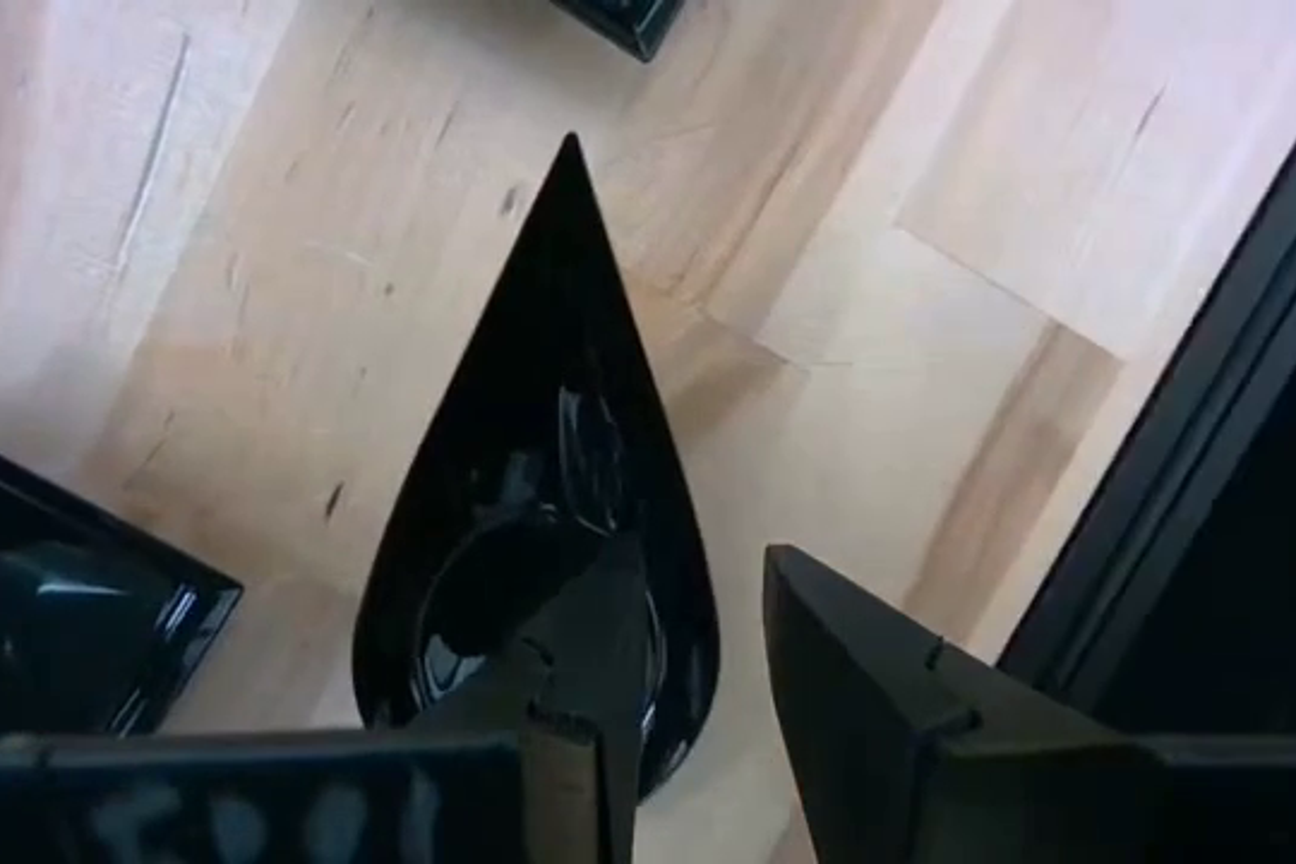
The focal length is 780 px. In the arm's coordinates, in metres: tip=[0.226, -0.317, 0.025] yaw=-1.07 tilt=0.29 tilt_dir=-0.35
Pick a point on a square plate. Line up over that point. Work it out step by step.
Square plate: at (13, 577)
Where the gripper would land: (712, 573)
Error right in the picture ≈ -0.090 m
Error up in the picture ≈ 0.005 m
Picture right, in the arm's axes = (cos(yaw), sin(yaw)) = (cos(-1.07), sin(-1.07)) = (0.480, -0.877)
Picture up, in the arm's axes = (-sin(yaw), cos(yaw)) = (0.877, 0.480)
Move = error right × picture right + error up × picture up = -0.090 × (0.480, -0.877) + 0.005 × (0.877, 0.480) = (-0.039, 0.081) m
New position = tip + move = (0.226, -0.317) + (-0.039, 0.081) = (0.187, -0.236) m
Length of the move = √((-0.039)² + 0.081²) = 0.090 m
Lined up before moving (within 0.02 m)? 0.090 ≥ 0.02, so no
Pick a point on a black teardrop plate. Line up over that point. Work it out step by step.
Black teardrop plate: at (541, 457)
Where the gripper would land: (712, 573)
Error right in the picture ≈ -0.024 m
Error up in the picture ≈ 0.017 m
Picture right, in the arm's axes = (cos(yaw), sin(yaw)) = (cos(-1.07), sin(-1.07)) = (0.480, -0.877)
Picture up, in the arm's axes = (-sin(yaw), cos(yaw)) = (0.877, 0.480)
Move = error right × picture right + error up × picture up = -0.024 × (0.480, -0.877) + 0.017 × (0.877, 0.480) = (0.003, 0.029) m
New position = tip + move = (0.226, -0.317) + (0.003, 0.029) = (0.229, -0.288) m
Length of the move = √(0.003² + 0.029²) = 0.029 m
Lined up before moving (within 0.02 m)? 0.029 ≥ 0.02, so no
